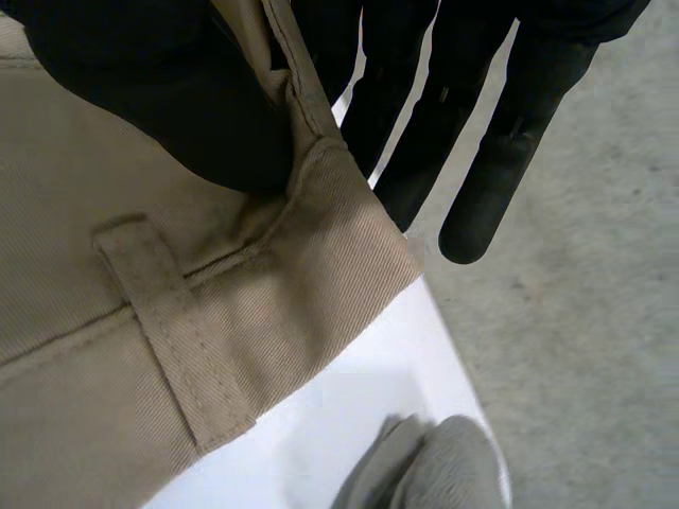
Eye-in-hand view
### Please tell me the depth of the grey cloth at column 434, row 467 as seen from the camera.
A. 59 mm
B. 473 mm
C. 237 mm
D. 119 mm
C. 237 mm

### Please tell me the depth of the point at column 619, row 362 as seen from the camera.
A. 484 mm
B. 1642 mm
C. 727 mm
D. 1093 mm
A. 484 mm

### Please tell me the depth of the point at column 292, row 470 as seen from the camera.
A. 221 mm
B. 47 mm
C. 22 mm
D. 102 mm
A. 221 mm

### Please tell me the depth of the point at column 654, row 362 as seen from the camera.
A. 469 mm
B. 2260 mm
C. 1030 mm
A. 469 mm

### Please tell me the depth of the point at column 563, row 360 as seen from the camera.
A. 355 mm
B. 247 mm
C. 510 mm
C. 510 mm

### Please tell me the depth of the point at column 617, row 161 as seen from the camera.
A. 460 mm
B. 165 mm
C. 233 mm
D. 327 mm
A. 460 mm

